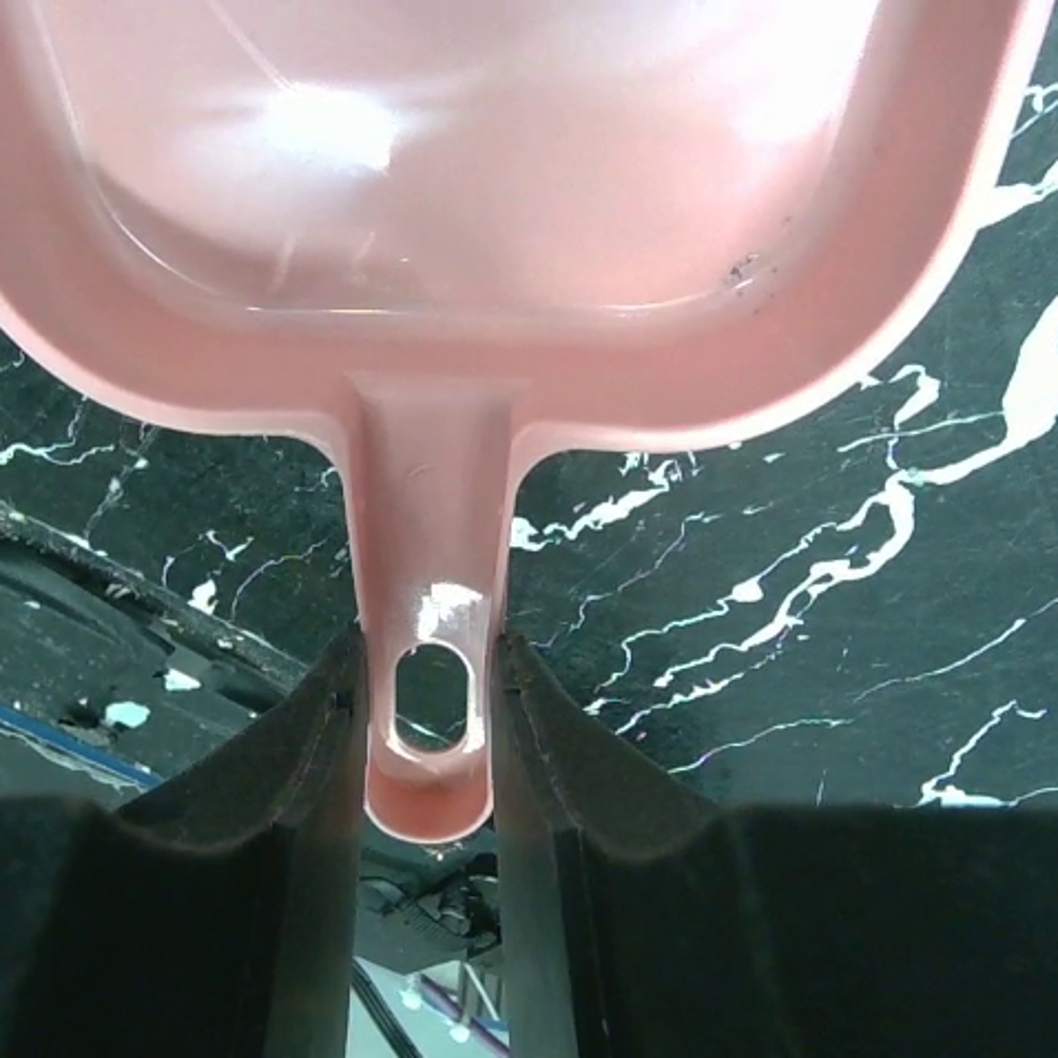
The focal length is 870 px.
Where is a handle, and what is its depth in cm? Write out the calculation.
Position in the image: (428, 485)
Opposite edges: (361, 610), (501, 610)
Apparent span = 501 - 361 = 140 px
Actual span ≈ 2.4 cm
Depth = focal length * actual span / apparent span = 870 * 2.4 / 140 = 14.9 cm
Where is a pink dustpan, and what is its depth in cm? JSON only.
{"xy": [457, 242], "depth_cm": 14.2}
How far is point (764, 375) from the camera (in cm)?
12.6
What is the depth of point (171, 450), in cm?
19.4
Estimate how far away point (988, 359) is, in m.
0.154
